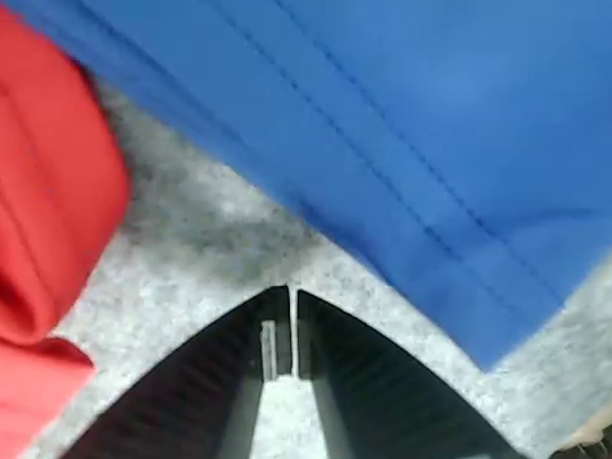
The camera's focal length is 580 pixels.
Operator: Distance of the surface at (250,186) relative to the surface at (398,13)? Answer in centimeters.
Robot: roughly 4.1 cm
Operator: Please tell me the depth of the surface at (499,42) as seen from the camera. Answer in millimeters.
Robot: roughly 103 mm
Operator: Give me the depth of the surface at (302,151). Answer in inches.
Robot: roughly 4.1 in
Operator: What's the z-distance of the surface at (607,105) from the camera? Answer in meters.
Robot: roughly 0.118 m
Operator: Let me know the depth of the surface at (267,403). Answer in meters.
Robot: roughly 0.156 m
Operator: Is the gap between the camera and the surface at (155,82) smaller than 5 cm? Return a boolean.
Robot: false
